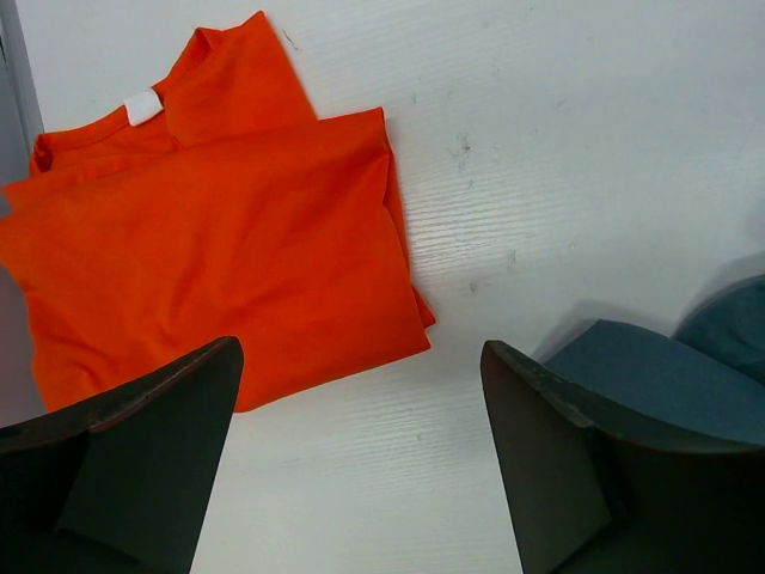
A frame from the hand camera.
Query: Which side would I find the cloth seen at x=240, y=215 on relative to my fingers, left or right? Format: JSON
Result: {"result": "left"}
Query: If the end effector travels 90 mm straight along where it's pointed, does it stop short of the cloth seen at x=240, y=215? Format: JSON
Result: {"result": true}
